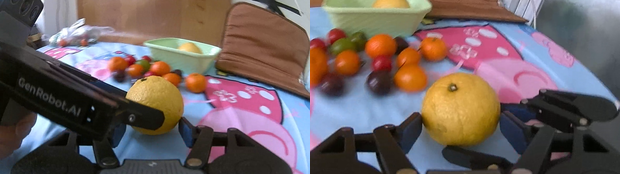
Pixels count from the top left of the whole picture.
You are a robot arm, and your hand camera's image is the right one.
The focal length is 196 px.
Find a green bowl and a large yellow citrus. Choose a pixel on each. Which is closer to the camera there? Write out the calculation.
Green bowl: at (373, 22), depth ≈ 24.9 cm
Large yellow citrus: at (461, 109), depth ≈ 13.6 cm
Comparison: 13.6 < 24.9
Closer: large yellow citrus
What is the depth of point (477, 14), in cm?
45.9
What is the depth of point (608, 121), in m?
0.130
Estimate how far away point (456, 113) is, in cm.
13.6
